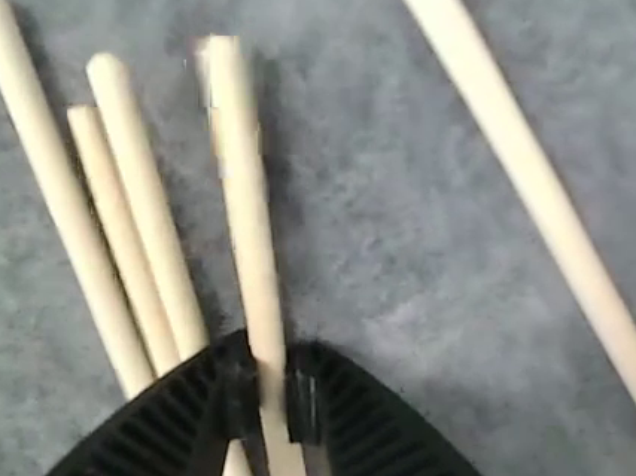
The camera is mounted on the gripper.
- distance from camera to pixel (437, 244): 11.9 centimeters
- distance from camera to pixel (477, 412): 13.3 centimeters
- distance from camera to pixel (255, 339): 12.2 centimeters
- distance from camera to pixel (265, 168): 11.5 centimeters
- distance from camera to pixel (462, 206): 11.6 centimeters
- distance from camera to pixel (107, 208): 12.0 centimeters
